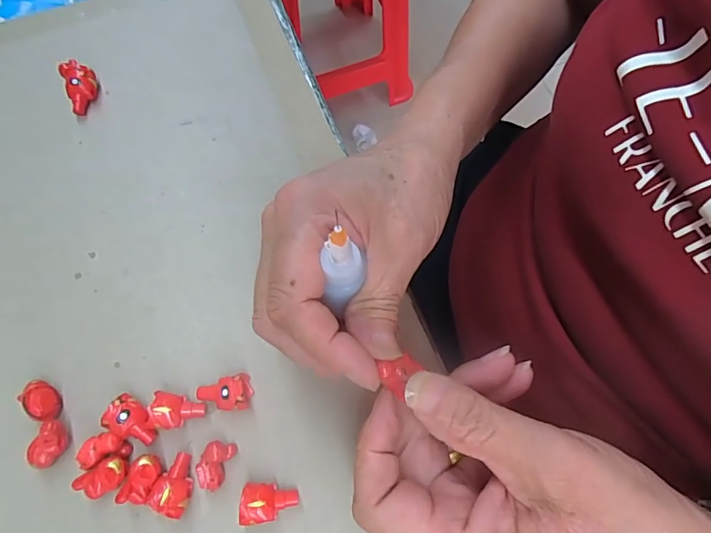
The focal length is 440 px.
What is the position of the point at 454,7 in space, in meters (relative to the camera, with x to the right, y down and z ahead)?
(0.346, -0.899, 1.545)

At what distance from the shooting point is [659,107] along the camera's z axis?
0.165 meters

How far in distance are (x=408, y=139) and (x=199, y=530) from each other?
200 millimetres

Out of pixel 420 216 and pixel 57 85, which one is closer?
pixel 420 216

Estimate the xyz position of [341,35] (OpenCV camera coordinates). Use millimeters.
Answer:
(-40, -660, 1272)

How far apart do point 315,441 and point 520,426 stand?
0.340 ft

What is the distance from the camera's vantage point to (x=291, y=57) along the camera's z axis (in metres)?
0.309

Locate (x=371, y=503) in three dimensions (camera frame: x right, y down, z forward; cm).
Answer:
(0.6, 8.5, 16.0)

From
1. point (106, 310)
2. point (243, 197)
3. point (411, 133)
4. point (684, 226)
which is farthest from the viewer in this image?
point (243, 197)

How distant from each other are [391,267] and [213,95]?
0.614 feet

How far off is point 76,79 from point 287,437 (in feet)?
0.806

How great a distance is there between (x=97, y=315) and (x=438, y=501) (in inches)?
7.50

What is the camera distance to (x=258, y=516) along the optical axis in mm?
194

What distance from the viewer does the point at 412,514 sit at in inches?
6.15

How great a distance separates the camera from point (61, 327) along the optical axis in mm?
231

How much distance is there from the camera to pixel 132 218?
0.829ft

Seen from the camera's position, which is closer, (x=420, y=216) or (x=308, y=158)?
(x=420, y=216)

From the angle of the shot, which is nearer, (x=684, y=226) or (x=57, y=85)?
(x=684, y=226)

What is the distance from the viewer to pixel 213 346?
229mm

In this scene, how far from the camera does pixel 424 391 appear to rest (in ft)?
0.541

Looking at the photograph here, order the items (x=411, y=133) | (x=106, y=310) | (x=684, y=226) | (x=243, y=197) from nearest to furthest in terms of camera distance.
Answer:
(x=684, y=226) < (x=411, y=133) < (x=106, y=310) < (x=243, y=197)

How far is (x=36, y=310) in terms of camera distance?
234 millimetres

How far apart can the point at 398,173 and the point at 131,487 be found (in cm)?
18.1
